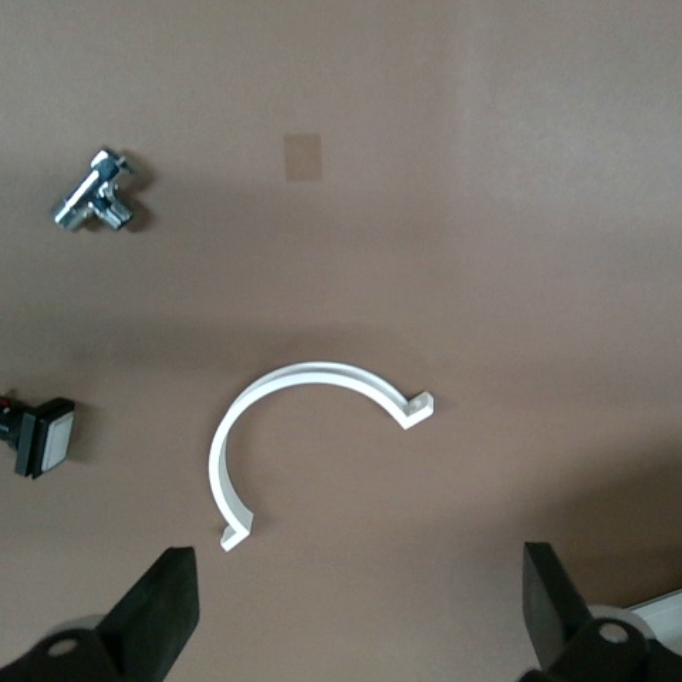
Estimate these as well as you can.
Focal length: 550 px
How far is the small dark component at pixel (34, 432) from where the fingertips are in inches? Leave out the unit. 12.3
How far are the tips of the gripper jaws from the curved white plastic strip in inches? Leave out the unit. 9.3
